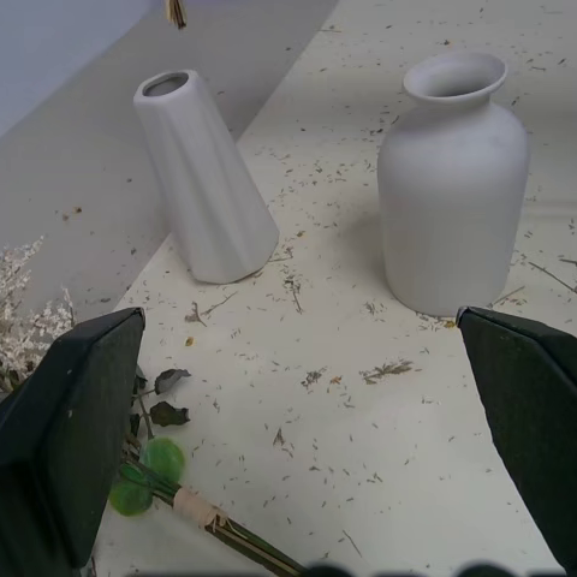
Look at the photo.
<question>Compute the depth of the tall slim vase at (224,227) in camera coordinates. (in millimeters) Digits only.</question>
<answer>317</answer>
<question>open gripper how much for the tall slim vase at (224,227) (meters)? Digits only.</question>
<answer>0.055</answer>
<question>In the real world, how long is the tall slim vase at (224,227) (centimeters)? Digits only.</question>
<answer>14.3</answer>
